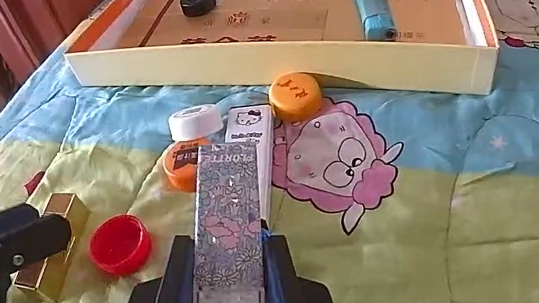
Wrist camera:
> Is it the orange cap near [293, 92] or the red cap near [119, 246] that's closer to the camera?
The red cap, by the look of it.
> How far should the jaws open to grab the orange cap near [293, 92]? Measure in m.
Looks like 0.029 m.
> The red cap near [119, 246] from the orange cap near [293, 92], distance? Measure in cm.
Roughly 12.7 cm in a straight line.
